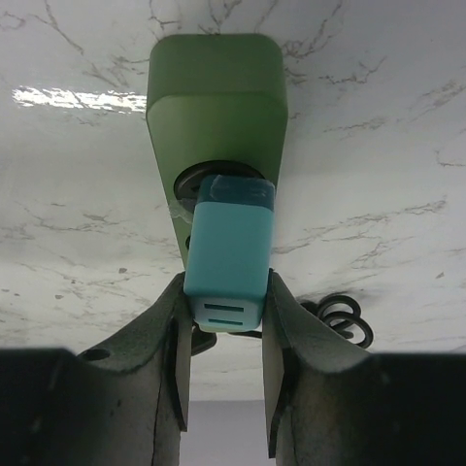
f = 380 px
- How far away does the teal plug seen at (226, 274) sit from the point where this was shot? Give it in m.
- Somewhere near 0.117m.
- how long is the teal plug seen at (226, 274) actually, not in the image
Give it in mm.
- Best guess, 55mm.
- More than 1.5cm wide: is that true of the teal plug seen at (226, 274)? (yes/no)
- Yes
